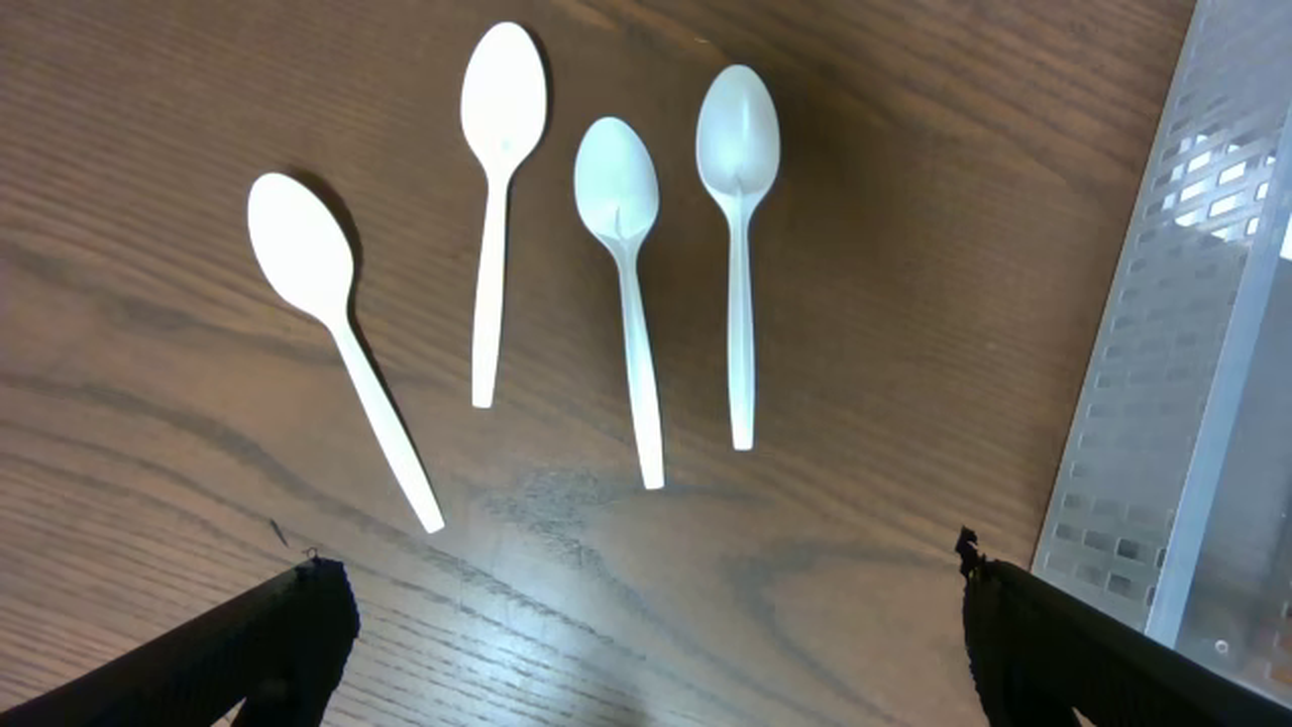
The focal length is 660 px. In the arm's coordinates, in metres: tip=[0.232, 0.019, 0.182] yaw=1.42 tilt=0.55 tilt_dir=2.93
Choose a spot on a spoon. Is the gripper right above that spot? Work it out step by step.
Spoon: pixel (737, 132)
Where the gripper would land: (631, 483)
Offset right in the picture ≈ 0.045 m
Offset up in the picture ≈ 0.156 m
Picture right, in the arm's axes = (cos(yaw), sin(yaw)) = (cos(1.42), sin(1.42)) = (0.150, 0.989)
Picture up, in the arm's axes = (-sin(yaw), cos(yaw)) = (-0.989, 0.150)
Move = offset right × picture right + offset up × picture up = 0.045 × (0.150, 0.989) + 0.156 × (-0.989, 0.150) = (-0.148, 0.068) m
New position = tip + move = (0.232, 0.019) + (-0.148, 0.068) = (0.084, 0.087) m
Distance to move = √((-0.148)² + 0.068²) = 0.163 m
Lined up (within 0.02 m)? 0.163 ≥ 0.02, so no
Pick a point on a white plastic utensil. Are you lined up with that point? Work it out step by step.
White plastic utensil: pixel (505, 87)
Where the gripper would land: (631, 483)
Offset right in the picture ≈ -0.058 m
Offset up in the picture ≈ 0.174 m
Picture right, in the arm's axes = (cos(yaw), sin(yaw)) = (cos(1.42), sin(1.42)) = (0.150, 0.989)
Picture up, in the arm's axes = (-sin(yaw), cos(yaw)) = (-0.989, 0.150)
Move = offset right × picture right + offset up × picture up = -0.058 × (0.150, 0.989) + 0.174 × (-0.989, 0.150) = (-0.181, -0.031) m
New position = tip + move = (0.232, 0.019) + (-0.181, -0.031) = (0.051, -0.012) m
Distance to move = √((-0.181)² + (-0.031)²) = 0.184 m
Lined up (within 0.02 m)? 0.184 ≥ 0.02, so no
